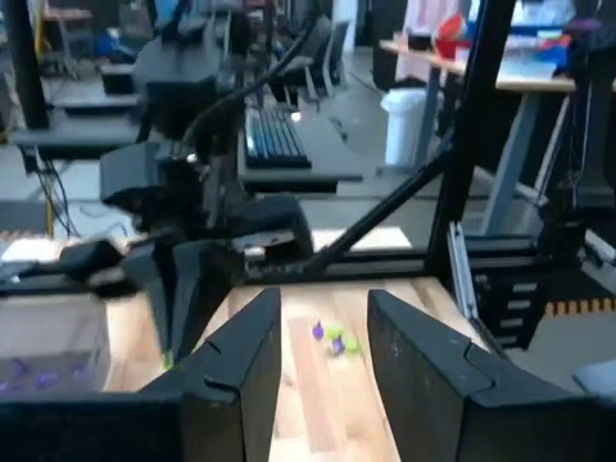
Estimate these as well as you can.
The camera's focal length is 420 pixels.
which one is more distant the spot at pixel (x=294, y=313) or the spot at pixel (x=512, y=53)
spot at pixel (x=512, y=53)
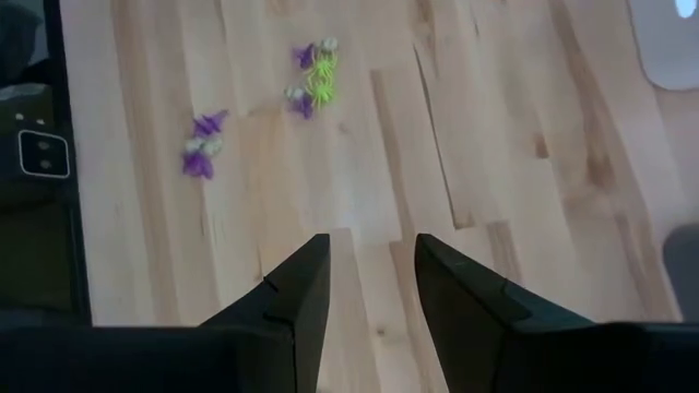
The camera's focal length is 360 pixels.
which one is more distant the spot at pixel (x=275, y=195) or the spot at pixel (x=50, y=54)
spot at pixel (x=50, y=54)
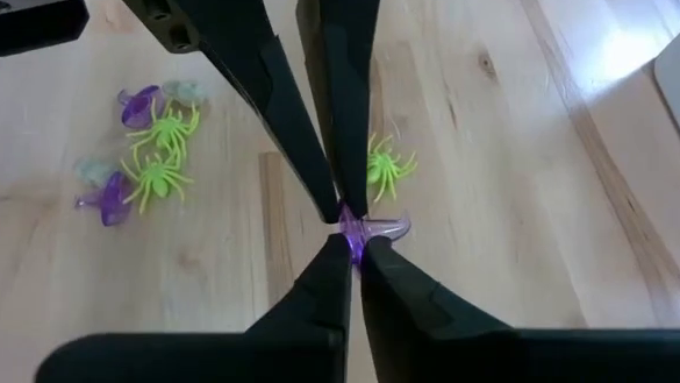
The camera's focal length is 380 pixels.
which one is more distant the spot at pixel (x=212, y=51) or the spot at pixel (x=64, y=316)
spot at pixel (x=64, y=316)
